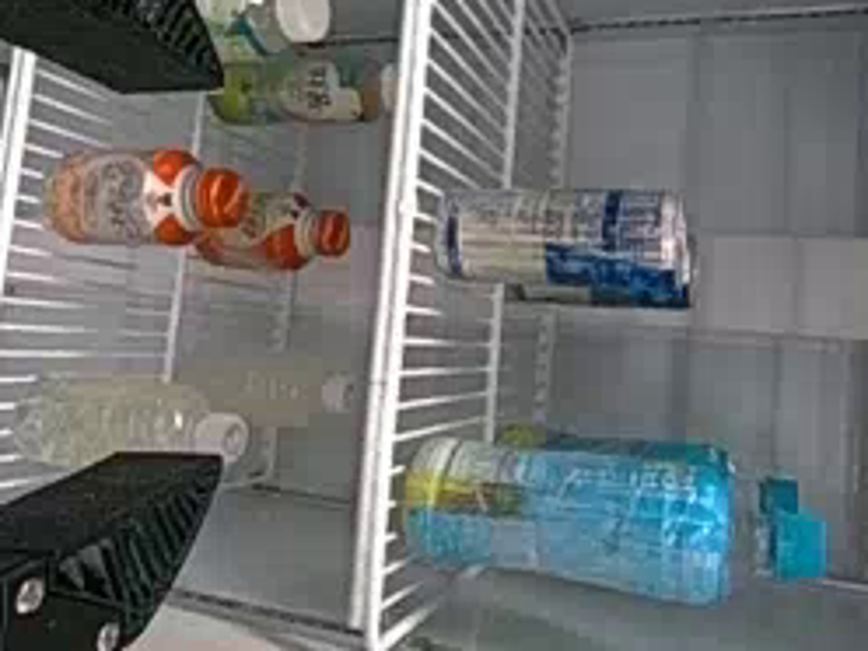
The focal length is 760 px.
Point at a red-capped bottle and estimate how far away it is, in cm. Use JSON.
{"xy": [124, 197], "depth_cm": 47.5}
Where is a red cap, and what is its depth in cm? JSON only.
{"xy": [334, 225], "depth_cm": 62.0}
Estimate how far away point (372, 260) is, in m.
0.742
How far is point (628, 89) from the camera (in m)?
0.713
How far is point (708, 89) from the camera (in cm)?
69.2
